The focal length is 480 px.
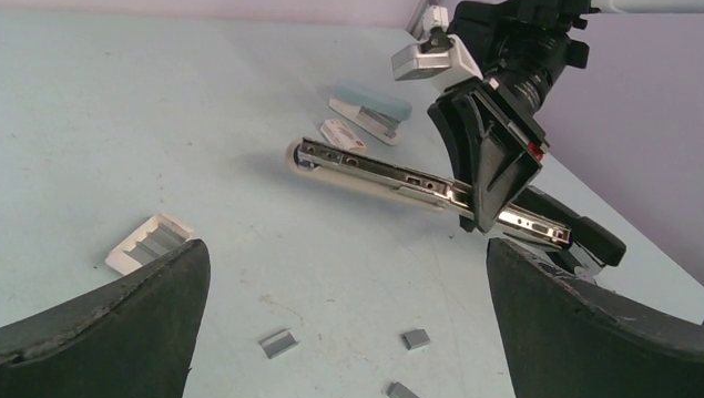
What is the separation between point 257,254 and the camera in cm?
41.0

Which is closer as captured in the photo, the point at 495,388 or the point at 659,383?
the point at 659,383

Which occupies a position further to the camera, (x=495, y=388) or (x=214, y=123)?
(x=214, y=123)

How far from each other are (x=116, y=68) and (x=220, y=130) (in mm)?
134

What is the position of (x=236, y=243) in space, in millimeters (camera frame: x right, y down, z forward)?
(-99, 38, 410)

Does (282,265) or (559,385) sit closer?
(559,385)

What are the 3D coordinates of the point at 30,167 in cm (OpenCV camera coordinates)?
(-25.9, -2.5, 38.0)

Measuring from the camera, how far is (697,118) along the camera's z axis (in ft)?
2.266

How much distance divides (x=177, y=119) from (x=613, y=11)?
1.385 ft

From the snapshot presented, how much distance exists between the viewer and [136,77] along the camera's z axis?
516 mm

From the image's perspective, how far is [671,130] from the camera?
718 millimetres

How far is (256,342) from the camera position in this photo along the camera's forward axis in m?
0.352

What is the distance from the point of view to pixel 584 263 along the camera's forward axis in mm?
562

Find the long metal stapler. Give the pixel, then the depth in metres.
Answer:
[379,173], 0.417 metres

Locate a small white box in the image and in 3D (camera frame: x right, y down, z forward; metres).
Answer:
(145,243), at (-0.161, 0.035, 0.372)

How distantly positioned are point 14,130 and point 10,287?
161 millimetres

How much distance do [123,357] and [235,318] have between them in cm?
27.4

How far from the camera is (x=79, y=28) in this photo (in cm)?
53.6

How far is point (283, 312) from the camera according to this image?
0.379 metres
